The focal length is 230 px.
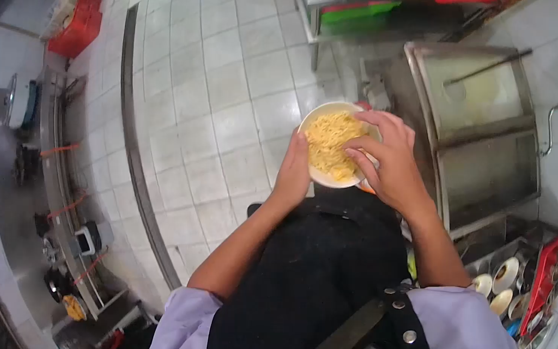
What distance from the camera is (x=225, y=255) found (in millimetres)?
390

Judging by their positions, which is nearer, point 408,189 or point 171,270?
point 408,189

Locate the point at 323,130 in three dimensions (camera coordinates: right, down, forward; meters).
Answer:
(0.078, -0.079, 0.405)

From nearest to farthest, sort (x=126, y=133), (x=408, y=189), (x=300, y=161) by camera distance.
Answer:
1. (x=408, y=189)
2. (x=300, y=161)
3. (x=126, y=133)

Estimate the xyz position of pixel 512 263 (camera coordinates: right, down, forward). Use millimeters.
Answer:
(916, 381, 517)

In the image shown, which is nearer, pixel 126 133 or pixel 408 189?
pixel 408 189

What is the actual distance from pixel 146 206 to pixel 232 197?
33.67 inches

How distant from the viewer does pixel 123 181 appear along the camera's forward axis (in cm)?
174.9

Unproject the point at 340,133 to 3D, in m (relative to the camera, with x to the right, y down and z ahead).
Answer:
(0.110, -0.074, 0.406)

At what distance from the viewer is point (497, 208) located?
72.2 cm

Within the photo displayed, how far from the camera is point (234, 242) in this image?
15.76 inches

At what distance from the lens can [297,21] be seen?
135.6cm

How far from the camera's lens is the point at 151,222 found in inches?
70.14

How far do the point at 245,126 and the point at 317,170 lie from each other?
1.195 metres

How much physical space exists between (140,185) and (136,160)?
214 millimetres

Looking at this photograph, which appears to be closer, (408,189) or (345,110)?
(408,189)

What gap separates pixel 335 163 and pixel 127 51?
2247 millimetres

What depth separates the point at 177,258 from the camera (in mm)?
1760

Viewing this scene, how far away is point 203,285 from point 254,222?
0.522ft

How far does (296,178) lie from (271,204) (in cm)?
6.1

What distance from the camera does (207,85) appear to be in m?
1.538

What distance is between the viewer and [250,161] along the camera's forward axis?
1.554 m

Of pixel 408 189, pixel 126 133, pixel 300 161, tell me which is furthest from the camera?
pixel 126 133
